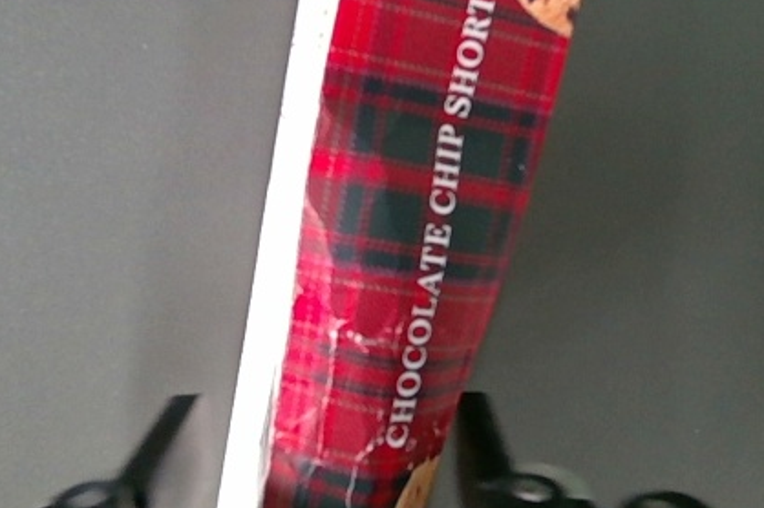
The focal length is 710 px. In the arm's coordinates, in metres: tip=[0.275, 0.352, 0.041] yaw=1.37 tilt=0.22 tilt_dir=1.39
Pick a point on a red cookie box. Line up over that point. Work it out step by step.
Red cookie box: pixel (415, 234)
Where the gripper would land: (321, 413)
Offset right in the image ≈ 0.010 m
Offset up in the image ≈ 0.051 m
Image right, in the arm's axes = (cos(yaw), sin(yaw)) = (cos(1.37), sin(1.37)) = (0.199, 0.980)
Image up, in the arm's axes = (-sin(yaw), cos(yaw)) = (-0.980, 0.199)
Move = offset right × image right + offset up × image up = 0.010 × (0.199, 0.980) + 0.051 × (-0.980, 0.199) = (-0.048, 0.020) m
Target = tip + move = (0.275, 0.352) + (-0.048, 0.020) = (0.227, 0.372) m
Length of the move = √((-0.048)² + 0.020²) = 0.052 m
Already lined up (within 0.02 m)? 0.052 ≥ 0.02, so no
